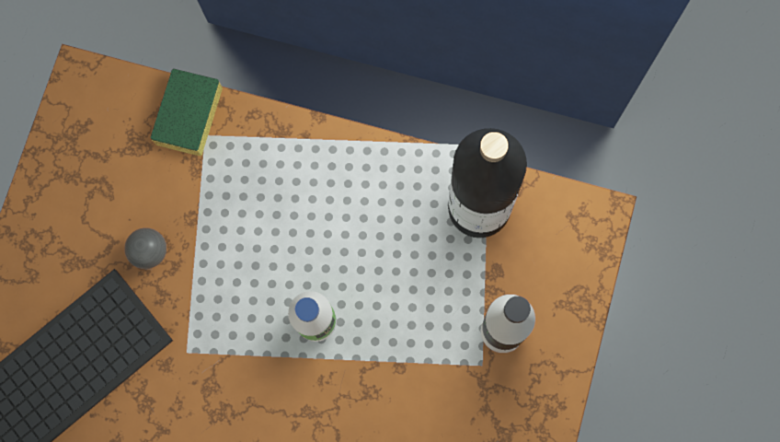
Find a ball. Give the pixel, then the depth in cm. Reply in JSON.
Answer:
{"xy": [145, 248], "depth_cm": 145.3}

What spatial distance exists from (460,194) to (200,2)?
1.065m

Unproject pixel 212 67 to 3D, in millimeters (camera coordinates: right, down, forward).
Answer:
(-372, -322, 2266)

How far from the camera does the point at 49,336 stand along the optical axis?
147.0cm

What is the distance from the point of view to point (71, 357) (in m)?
1.463

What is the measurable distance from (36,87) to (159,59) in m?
0.265

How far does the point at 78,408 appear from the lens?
4.763 ft

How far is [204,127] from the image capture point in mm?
1512

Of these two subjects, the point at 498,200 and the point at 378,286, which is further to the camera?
the point at 378,286

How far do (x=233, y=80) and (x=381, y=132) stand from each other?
806 mm

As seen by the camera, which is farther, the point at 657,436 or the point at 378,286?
the point at 657,436

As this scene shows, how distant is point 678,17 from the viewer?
64.91 inches

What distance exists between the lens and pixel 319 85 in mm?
2251

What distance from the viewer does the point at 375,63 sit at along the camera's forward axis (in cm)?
224.1

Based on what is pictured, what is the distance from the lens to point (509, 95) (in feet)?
7.210

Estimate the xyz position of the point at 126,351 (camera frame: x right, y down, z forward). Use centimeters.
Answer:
(-35.9, 17.7, 146.6)

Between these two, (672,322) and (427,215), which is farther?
(672,322)

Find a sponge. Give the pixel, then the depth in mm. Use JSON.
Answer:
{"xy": [187, 111], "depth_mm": 1515}

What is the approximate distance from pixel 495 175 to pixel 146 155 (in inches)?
21.93
